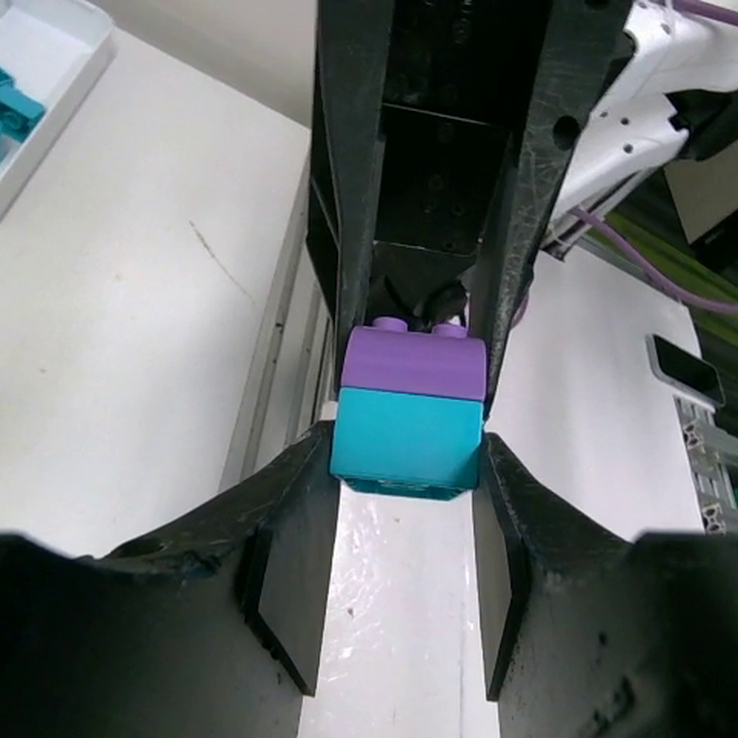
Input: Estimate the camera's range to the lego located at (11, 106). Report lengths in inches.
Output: About 18.1 inches from the camera.
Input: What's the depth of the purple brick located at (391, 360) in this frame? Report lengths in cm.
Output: About 13.7 centimetres from the camera.
